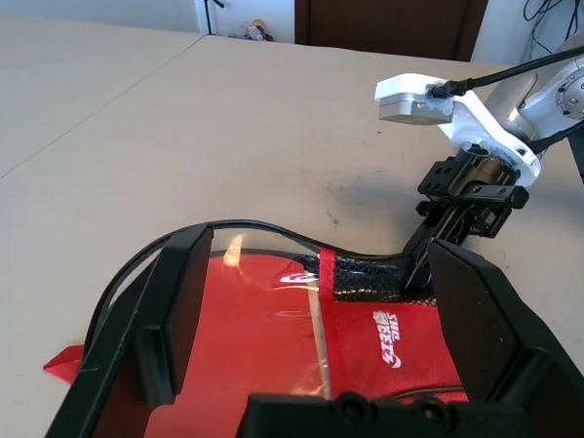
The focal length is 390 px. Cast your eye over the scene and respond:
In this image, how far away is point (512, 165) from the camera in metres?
0.27

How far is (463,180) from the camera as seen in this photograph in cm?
26.6

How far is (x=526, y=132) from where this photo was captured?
271mm

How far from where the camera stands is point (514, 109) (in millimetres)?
270
